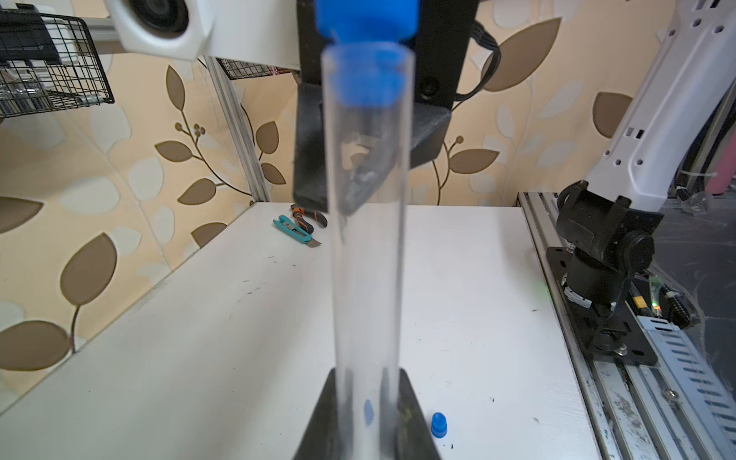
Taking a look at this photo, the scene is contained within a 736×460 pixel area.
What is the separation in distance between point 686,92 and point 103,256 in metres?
0.813

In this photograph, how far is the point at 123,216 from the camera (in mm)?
521

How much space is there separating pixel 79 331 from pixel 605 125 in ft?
3.338

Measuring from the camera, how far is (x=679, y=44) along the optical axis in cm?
25.6

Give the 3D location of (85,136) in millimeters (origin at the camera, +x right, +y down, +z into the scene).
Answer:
(-469, -145, 463)

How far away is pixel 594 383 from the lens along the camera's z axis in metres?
0.315

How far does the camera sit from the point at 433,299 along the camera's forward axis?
1.428 feet

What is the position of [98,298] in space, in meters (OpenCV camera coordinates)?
(-0.470, 0.112, 0.491)

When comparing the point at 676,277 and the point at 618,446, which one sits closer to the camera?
the point at 618,446

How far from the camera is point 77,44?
326 millimetres

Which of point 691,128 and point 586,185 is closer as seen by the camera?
point 691,128

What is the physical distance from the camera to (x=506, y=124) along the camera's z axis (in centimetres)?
59.3

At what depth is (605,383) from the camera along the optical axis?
30.6cm

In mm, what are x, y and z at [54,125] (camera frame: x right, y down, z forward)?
(-481, -151, 428)

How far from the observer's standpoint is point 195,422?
0.331 metres

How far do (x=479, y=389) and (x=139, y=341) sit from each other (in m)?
0.503

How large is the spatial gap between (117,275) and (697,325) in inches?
34.56

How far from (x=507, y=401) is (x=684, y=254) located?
388mm

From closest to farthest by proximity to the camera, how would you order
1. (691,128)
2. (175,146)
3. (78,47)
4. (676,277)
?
(691,128)
(78,47)
(676,277)
(175,146)

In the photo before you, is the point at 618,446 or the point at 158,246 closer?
the point at 618,446

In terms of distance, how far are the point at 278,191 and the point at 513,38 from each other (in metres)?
0.678

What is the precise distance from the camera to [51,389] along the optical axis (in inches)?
15.57

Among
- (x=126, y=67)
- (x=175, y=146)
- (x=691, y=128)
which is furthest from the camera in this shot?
(x=175, y=146)
